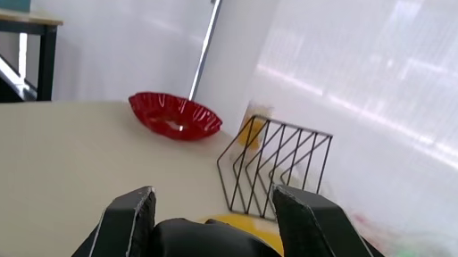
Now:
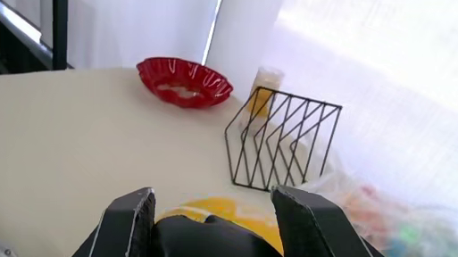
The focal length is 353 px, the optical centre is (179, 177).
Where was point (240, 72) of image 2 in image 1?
[227, 109]
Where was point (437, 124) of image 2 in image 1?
[419, 154]
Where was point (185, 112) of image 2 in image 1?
[176, 144]
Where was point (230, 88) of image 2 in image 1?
[220, 122]
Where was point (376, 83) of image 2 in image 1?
[359, 116]
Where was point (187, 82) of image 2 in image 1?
[176, 116]
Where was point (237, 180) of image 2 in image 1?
[234, 208]
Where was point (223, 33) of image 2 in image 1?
[210, 72]
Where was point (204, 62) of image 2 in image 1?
[191, 99]
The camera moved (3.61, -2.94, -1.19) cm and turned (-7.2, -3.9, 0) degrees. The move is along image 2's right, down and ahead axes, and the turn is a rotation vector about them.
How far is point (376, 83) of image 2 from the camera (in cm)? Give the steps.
Same point in image 1: (359, 116)
Lens distortion: small
Without the rotation = (359, 116) rotated by (7.2, 3.9, 0) degrees = (397, 66)
Shift in x = 397 − 376 = 21 px
Pixels from centre = 397 − 179 = 218 px
Depth = (focal length × move right − pixels from centre × move ahead) / shift = (353 × 3.61 − 218 × (-1.19)) / 21 = (1274.33 − (-259.42)) / 21 = 1533.75 / 21 = 73.0 cm
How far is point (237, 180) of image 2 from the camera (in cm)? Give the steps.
Same point in image 1: (234, 208)
Lens distortion: small
Without the rotation = (234, 208) rotated by (7.2, 3.9, 0) degrees = (259, 164)
Shift in x = 259 − 237 = 22 px
Pixels from centre = 259 − 179 = 80 px
Depth = (focal length × move right − pixels from centre × move ahead) / shift = (353 × 3.61 − 80 × (-1.19)) / 22 = (1274.33 − (-95.2)) / 22 = 1369.53 / 22 = 62.3 cm
